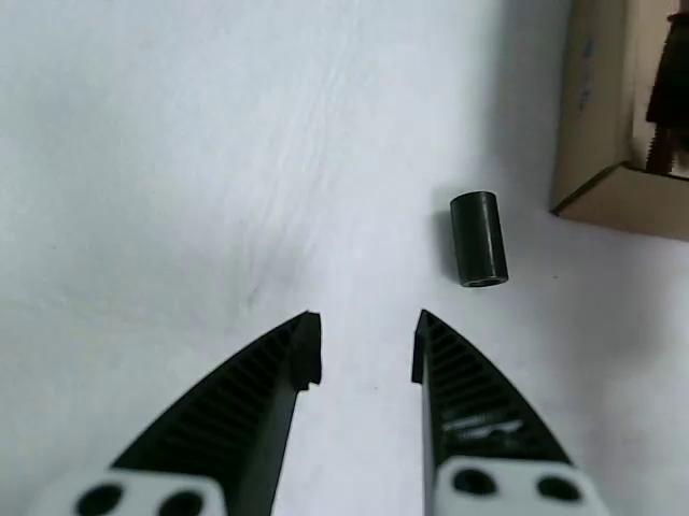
| the loose sleeve distance from viewpoint (mm) | 186 |
| depth of pixel (81, 255) (mm) | 199 |
| sensor-to-pixel (369, 104) distance (mm) | 222 |
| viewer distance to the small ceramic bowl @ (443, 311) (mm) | not in this picture |
| desk in view | 1 |
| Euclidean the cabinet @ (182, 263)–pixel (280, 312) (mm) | not visible |
